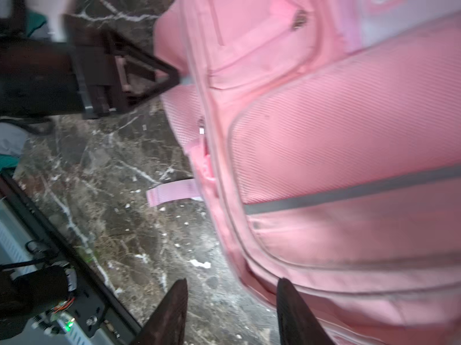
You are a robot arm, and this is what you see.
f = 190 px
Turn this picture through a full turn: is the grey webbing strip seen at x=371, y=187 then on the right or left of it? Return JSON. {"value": "right"}
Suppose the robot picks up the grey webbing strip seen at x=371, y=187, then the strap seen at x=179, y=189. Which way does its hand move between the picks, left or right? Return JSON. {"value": "left"}
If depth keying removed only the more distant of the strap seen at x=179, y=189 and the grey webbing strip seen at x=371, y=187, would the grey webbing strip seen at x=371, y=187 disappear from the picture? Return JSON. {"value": "no"}
